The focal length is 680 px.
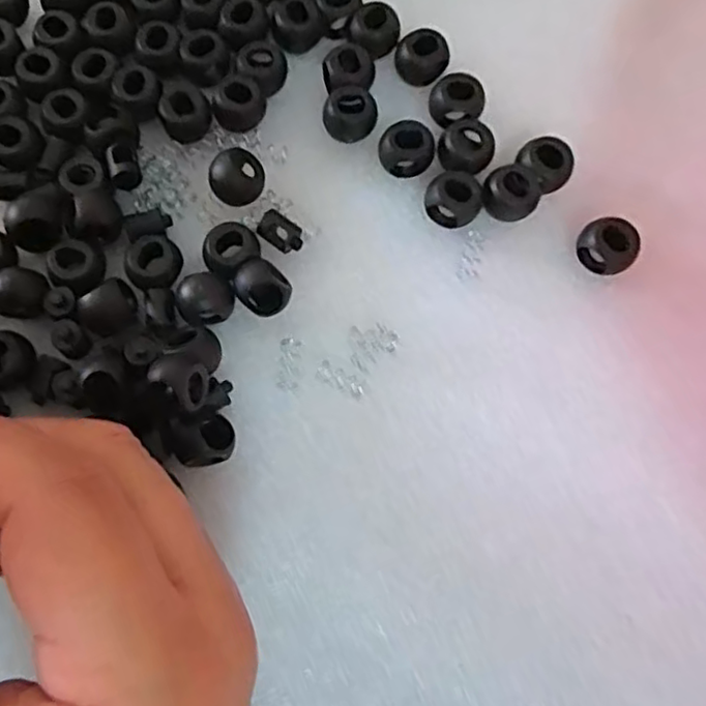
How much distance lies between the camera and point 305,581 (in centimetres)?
19.7

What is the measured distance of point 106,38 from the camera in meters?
0.222

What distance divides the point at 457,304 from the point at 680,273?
7.4 cm

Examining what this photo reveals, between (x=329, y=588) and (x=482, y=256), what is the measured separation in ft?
0.376

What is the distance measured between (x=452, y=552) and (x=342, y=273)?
0.303 feet

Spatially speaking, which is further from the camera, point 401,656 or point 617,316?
point 617,316

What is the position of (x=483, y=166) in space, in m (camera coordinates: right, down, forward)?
(0.041, -0.060, 0.231)

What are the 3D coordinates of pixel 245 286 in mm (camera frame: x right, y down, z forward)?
(-34, -20, 205)

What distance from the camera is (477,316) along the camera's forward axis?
0.222 meters

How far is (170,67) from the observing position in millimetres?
223

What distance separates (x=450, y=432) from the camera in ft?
0.696

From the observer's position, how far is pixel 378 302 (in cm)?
22.0

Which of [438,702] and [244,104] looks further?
[244,104]

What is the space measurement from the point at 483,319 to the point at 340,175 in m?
0.068

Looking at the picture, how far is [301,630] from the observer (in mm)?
194

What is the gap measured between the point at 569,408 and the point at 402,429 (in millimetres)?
52

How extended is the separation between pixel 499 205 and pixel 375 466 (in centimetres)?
9.4

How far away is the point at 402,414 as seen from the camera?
212 mm

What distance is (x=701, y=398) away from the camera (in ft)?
0.739

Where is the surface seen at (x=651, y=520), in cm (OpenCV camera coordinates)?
(8.6, 5.0, 21.3)

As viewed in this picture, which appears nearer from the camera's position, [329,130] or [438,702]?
[438,702]
